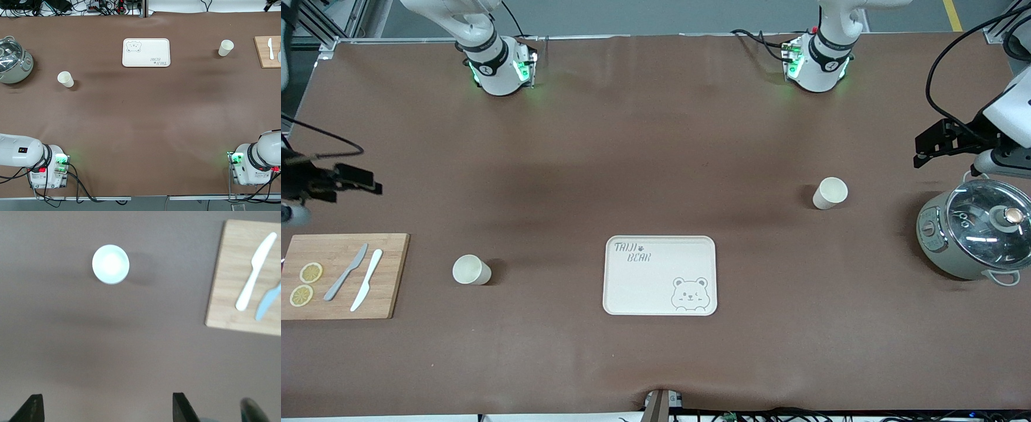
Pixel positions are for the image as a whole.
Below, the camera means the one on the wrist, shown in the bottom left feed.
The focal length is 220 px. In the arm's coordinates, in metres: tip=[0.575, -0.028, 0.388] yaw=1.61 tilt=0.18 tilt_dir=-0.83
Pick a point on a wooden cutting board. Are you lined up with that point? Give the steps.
Wooden cutting board: pixel (229, 292)
Spot straight below the gripper: (137, 304)
Gap right in the picture: about 0.209 m
Gap up in the picture: about 0.031 m
Picture right, in the arm's axes = (cos(yaw), sin(yaw)) = (cos(1.61), sin(1.61)) = (-0.039, 0.999)
Picture up, in the arm's axes = (-sin(yaw), cos(yaw)) = (-0.999, -0.039)
Move = gap right * picture right + gap up * picture up = 0.209 * (-0.039, 0.999) + 0.031 * (-0.999, -0.039) = (-0.039, 0.208) m
Goal = tip + move = (0.575, -0.028) + (-0.039, 0.208) = (0.536, 0.180) m
Distance to move = sqrt((-0.039)^2 + 0.208^2) = 0.212 m
Lined up (within 0.02 m)? 0.212 >= 0.02, so no
